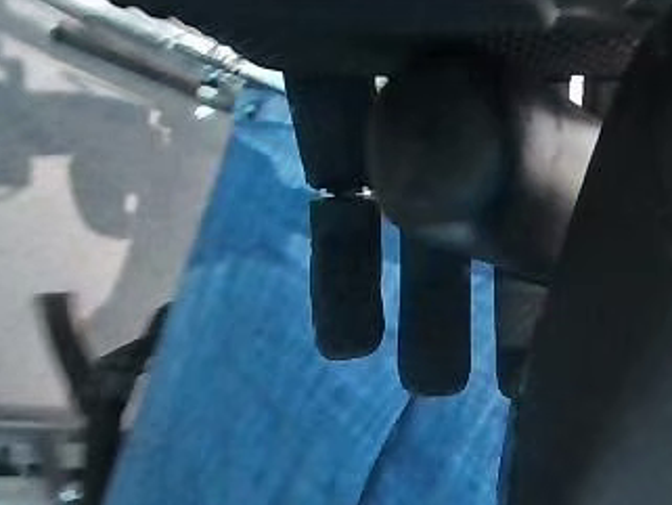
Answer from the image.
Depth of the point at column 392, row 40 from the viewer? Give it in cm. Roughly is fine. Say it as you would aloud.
seven centimetres
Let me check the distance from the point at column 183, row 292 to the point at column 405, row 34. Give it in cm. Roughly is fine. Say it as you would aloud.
thirty-seven centimetres
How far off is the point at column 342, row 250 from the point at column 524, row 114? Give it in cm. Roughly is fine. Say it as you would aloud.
seven centimetres
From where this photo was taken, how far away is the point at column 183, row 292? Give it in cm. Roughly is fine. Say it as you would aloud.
forty-two centimetres
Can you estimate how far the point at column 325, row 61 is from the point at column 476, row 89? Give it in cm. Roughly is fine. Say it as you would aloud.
two centimetres
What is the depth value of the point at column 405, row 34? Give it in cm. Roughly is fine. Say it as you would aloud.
seven centimetres
